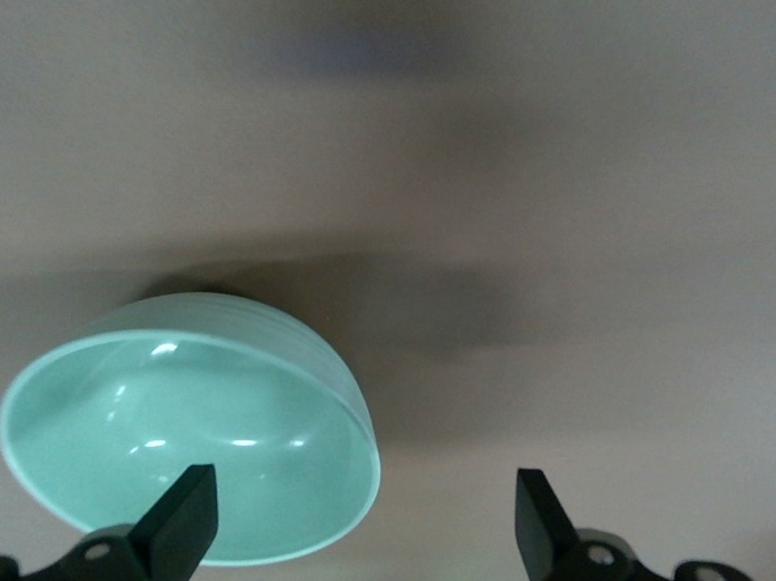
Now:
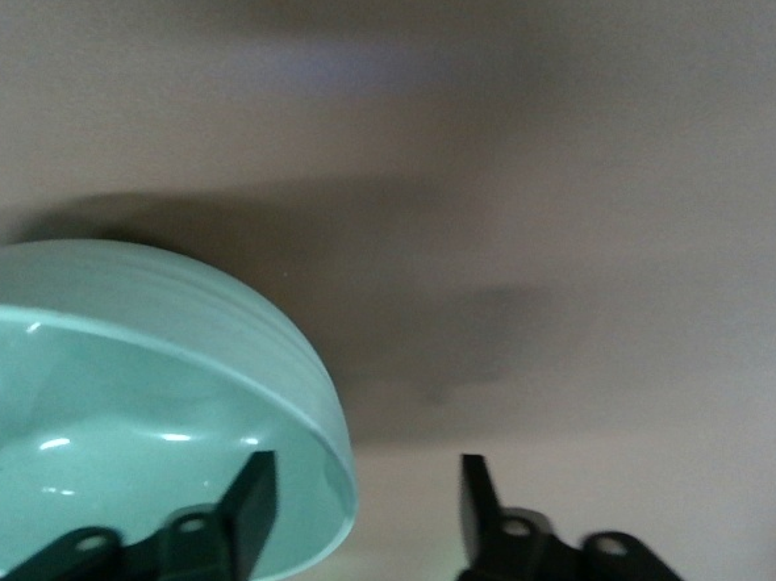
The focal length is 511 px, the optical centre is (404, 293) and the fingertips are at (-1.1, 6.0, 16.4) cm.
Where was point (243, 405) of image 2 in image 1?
[292, 414]
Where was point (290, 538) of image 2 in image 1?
[318, 512]
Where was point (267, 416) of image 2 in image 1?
[311, 422]
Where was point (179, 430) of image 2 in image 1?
[242, 435]
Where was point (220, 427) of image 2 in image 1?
[275, 433]
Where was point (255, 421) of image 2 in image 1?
[301, 426]
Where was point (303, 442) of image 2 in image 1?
[336, 425]
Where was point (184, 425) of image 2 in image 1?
[246, 431]
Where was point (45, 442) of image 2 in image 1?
[152, 441]
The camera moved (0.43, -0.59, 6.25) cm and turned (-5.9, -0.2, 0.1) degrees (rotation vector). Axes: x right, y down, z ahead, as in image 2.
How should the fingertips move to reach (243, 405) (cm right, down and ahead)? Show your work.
Match in image 1: (292, 414)
Lens distortion: small
Without the rotation = (292, 414) rotated by (5.9, 0.2, -0.1) degrees = (296, 360)
Parallax in x = 296 - 243 = 53 px
Pixels from centre = 296 - 404 = -108 px
Depth = (focal length * move right - pixels from centre * move ahead) / parallax = (511 * 0.43 - (-108) * 6.25) / 53 = (219.73 - (-675)) / 53 = 894.73 / 53 = 16.9 cm
Right of the camera = (x - centre x) * depth / focal length = (243 - 404) * 16.9 / 511 = -5.3 cm
Down from the camera = (y - centre y) * depth / focal length = (405 - 293) * 16.9 / 511 = 3.7 cm
From the fingertips = (right, down, depth) - fingertips = (-5.3, 3.7, 16.9) - (-1.1, 6.0, 16.4) = (-4.2, -2.3, 0.5) cm
Is that point where the fingertips would close? no
